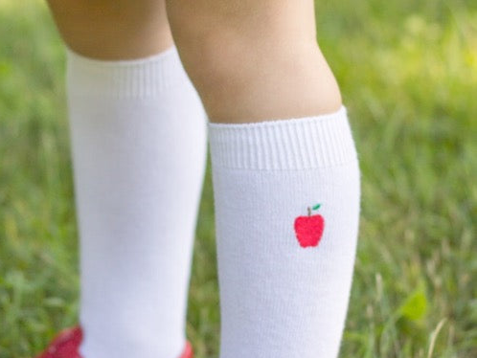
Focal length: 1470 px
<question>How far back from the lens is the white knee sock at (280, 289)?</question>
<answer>74.7 centimeters</answer>
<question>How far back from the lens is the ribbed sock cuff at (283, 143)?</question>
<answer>73.1 centimeters</answer>
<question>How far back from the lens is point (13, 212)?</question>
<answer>119.8 centimeters</answer>
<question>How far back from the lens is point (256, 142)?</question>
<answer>73.4 centimeters</answer>
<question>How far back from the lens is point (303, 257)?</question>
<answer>74.1 centimeters</answer>
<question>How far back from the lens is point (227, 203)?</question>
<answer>75.2 centimeters</answer>
